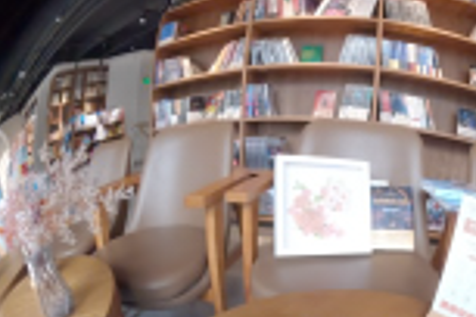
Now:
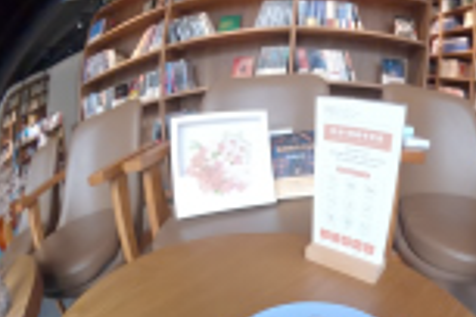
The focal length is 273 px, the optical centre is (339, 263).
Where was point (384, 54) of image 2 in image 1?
[459, 103]
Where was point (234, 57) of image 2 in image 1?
[317, 89]
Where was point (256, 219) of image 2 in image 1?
[355, 268]
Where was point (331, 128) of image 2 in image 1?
[471, 223]
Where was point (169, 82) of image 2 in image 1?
[250, 104]
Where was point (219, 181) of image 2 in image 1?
[320, 225]
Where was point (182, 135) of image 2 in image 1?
[287, 173]
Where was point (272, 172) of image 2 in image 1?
[370, 223]
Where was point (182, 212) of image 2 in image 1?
[280, 250]
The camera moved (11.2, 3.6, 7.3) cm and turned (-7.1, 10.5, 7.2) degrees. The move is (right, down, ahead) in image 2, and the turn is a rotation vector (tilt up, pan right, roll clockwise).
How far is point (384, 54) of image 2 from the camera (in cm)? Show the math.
Match in image 1: (459, 103)
Lens distortion: too large to triangulate
Depth ≈ 152.3 cm
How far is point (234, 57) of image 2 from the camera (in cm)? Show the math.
Match in image 1: (317, 89)
Lens distortion: too large to triangulate
Depth ≈ 137.7 cm
